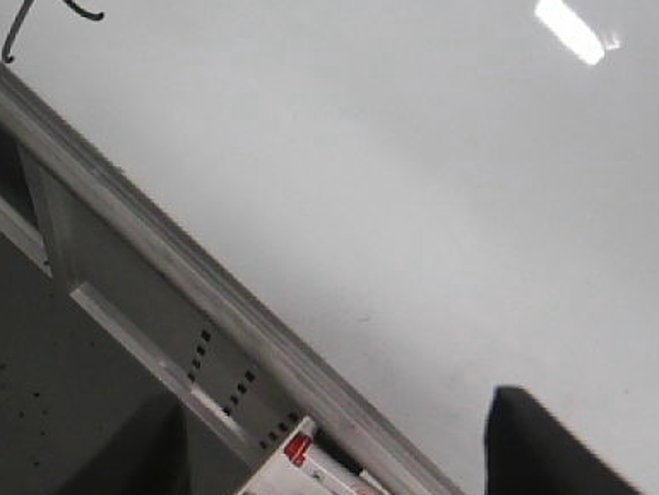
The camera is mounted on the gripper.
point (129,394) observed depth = 109 cm
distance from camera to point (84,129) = 31 cm
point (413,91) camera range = 26 cm
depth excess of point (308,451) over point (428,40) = 19 cm
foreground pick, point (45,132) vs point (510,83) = Point (510,83)
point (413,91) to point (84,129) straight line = 13 cm
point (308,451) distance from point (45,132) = 22 cm
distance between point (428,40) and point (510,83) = 3 cm
